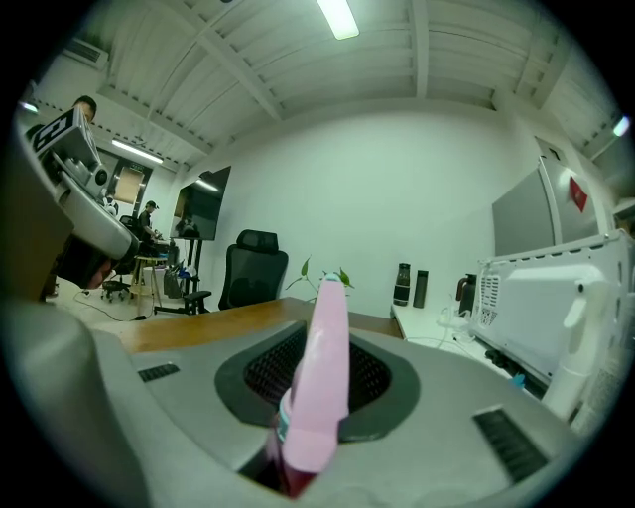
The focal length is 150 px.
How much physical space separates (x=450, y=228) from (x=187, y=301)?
1654 mm

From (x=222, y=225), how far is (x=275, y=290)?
113.0 cm

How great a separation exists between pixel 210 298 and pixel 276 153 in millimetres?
1866

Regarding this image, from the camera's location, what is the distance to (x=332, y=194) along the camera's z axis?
111.5cm

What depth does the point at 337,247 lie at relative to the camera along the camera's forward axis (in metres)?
1.047

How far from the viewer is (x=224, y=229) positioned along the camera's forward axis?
62.27 inches

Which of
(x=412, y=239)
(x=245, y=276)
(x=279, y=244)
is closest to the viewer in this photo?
(x=412, y=239)

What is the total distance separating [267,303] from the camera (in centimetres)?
63.4

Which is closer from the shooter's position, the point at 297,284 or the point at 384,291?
the point at 384,291

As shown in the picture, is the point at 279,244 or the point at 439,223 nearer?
the point at 439,223

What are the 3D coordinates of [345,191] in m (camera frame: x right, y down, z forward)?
(0.200, -0.447, 1.080)

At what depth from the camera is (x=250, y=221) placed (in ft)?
4.653

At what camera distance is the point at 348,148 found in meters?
1.122

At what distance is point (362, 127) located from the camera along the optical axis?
110.2cm

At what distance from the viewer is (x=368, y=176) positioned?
1.029m

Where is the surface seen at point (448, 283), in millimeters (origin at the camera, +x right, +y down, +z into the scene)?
(796, 197, 744)

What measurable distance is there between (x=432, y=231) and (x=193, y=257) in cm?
260.2

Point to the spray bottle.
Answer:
(317, 377)
